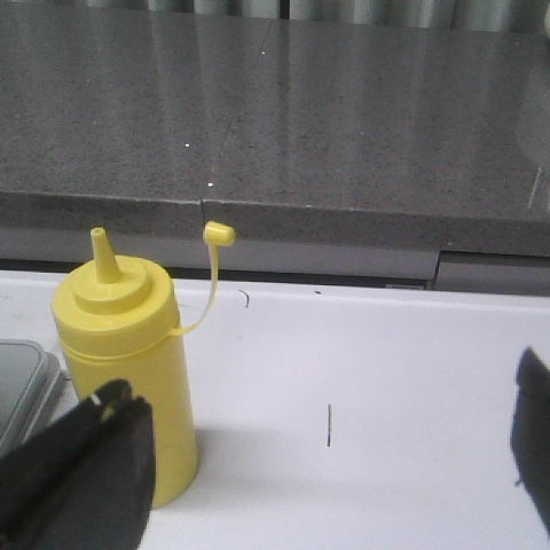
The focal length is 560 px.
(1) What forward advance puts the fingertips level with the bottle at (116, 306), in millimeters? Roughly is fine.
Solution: 154 millimetres
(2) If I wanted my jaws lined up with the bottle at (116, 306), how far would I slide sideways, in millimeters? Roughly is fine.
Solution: left 103 millimetres
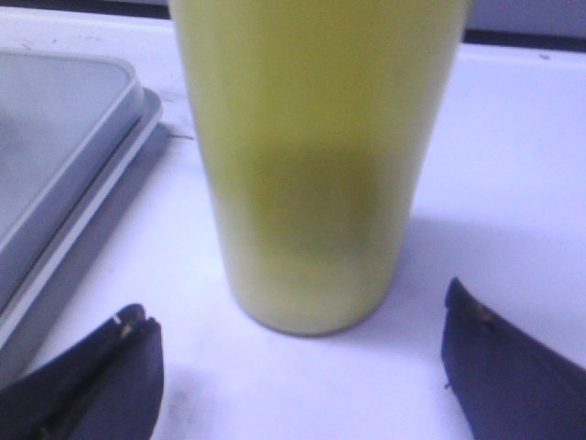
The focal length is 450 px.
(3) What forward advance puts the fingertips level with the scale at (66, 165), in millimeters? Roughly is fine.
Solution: 61 millimetres
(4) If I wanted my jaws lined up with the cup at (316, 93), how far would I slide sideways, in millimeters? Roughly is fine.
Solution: right 2 millimetres
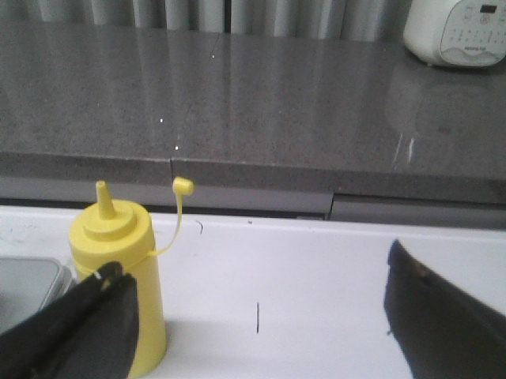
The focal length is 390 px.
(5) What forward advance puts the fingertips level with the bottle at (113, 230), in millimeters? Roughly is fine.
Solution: 150 millimetres
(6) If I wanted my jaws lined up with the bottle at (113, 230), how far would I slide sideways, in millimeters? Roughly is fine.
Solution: left 102 millimetres
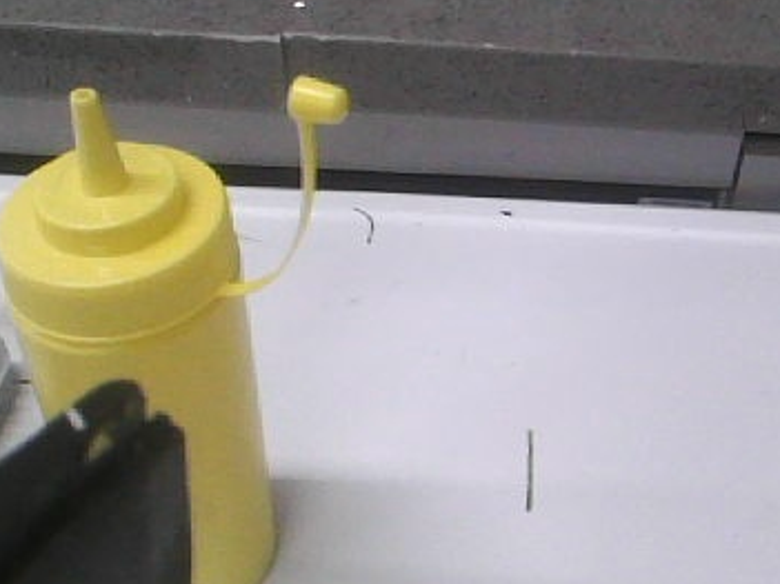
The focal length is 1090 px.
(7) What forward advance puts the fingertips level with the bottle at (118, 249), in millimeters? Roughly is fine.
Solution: 155 millimetres
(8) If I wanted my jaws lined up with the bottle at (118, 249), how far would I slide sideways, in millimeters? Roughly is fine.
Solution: left 103 millimetres
